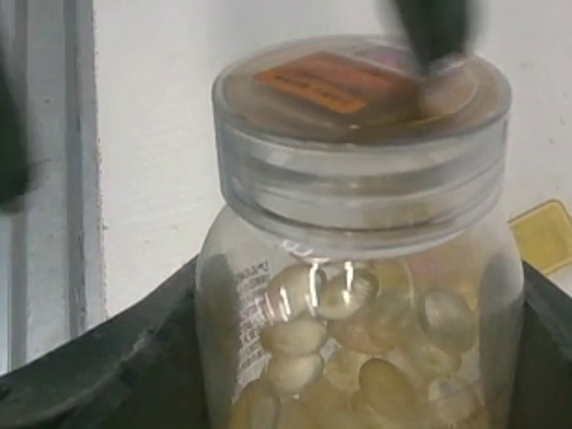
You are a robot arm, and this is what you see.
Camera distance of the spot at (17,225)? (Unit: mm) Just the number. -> 386
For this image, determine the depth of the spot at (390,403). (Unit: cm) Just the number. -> 9.8
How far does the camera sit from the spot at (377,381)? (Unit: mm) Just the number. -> 97
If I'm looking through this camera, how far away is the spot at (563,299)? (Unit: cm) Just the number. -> 11.0
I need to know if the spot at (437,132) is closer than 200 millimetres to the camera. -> yes
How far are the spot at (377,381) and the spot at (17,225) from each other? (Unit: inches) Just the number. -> 12.8
